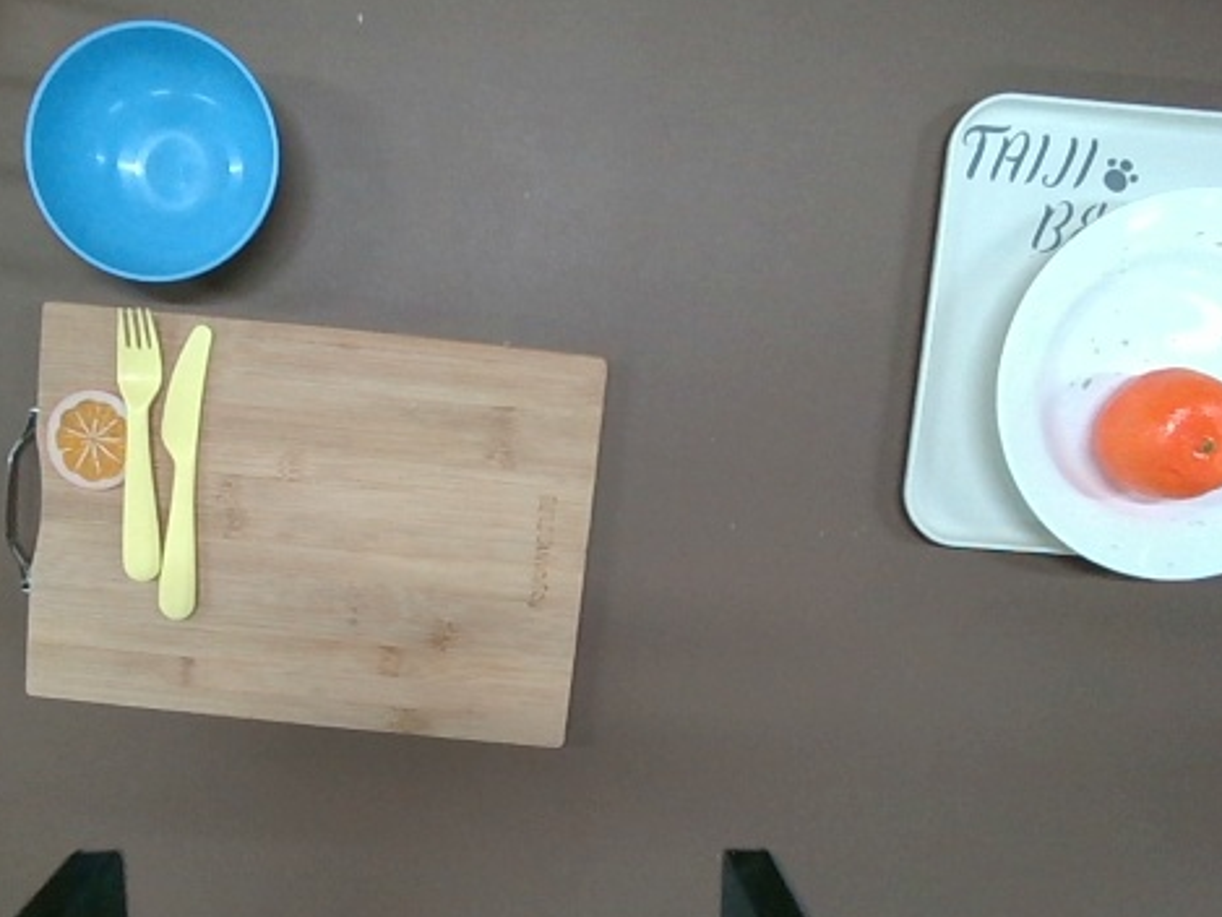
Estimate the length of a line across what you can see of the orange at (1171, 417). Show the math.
Real span ≈ 7.3 cm
Edge pixels: (1171, 368), (1171, 498)
Apparent span = 498 - 368 = 130 px
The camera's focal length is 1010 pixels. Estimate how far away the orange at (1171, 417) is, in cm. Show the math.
Depth = focal length × real span / apparent span = 1010 × 7.3 / 130 = 56.7 cm
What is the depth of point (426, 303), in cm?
59.8
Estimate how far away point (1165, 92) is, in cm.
58.8
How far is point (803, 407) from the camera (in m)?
0.608
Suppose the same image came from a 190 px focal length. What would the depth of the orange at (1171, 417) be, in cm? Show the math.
Depth = focal length × real span / apparent span = 190 × 7.3 / 130 = 10.7 cm
